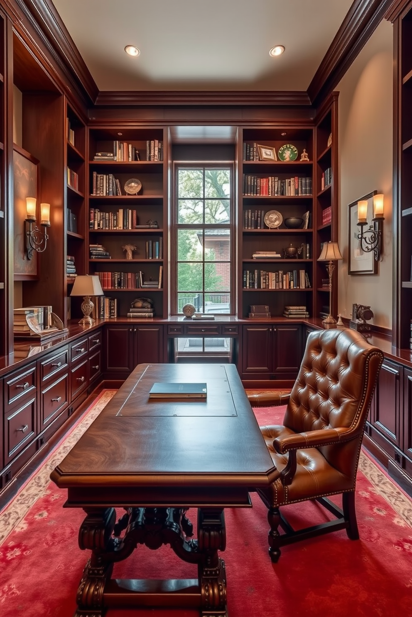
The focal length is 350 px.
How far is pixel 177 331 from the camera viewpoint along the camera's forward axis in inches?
168

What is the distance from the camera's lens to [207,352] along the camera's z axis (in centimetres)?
459

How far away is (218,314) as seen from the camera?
16.4 ft

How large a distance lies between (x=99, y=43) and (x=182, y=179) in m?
1.83

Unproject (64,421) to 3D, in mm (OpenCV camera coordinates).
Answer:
(-1240, 986, 3088)

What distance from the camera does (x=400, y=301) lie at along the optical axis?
2.50 m

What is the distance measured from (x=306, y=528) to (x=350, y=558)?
21cm

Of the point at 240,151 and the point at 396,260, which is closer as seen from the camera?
the point at 396,260

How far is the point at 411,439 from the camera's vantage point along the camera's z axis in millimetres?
2111

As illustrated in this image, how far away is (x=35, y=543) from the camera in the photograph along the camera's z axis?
174cm

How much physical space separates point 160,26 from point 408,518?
14.0 feet

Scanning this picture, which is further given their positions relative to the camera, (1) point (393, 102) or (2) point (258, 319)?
(2) point (258, 319)

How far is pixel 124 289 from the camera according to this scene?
15.0 ft

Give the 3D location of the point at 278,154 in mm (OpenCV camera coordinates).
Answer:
(970, -2052, 4699)

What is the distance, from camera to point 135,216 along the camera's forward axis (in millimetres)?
4613

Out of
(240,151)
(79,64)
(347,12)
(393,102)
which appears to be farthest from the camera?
(240,151)

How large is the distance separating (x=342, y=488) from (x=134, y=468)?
1.02m

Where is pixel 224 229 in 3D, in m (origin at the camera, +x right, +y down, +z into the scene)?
(0.25, -1.11, 4.97)

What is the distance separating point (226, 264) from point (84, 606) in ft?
13.6

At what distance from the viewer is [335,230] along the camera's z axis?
3963 millimetres

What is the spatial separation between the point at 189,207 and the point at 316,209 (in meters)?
1.72

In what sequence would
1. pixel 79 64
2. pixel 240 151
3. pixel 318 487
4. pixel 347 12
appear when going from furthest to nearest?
pixel 240 151 → pixel 79 64 → pixel 347 12 → pixel 318 487
